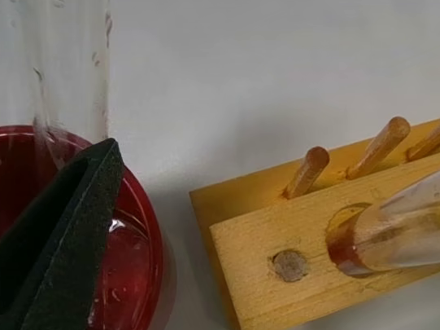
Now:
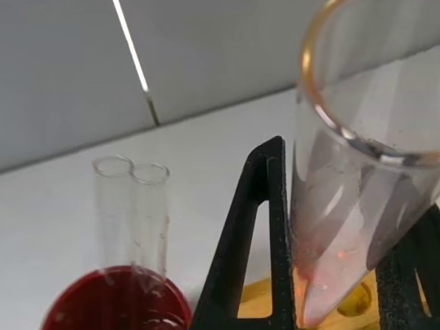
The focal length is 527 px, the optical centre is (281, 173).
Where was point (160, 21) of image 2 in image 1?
out of view
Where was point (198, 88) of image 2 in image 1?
out of view
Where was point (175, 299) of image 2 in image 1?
[122, 195]
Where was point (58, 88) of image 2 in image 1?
out of view
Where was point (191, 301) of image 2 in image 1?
[154, 194]
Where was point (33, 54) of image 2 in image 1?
out of view
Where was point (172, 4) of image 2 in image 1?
out of view
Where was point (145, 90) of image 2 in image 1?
out of view
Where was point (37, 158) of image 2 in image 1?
out of view
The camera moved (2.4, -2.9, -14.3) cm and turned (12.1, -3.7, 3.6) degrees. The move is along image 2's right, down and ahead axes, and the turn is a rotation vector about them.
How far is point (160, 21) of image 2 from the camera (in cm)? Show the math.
Match in image 1: out of view, so can't triangulate
Depth ≈ 34.7 cm
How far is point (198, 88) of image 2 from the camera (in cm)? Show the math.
Match in image 1: out of view, so can't triangulate
Depth ≈ 41.9 cm
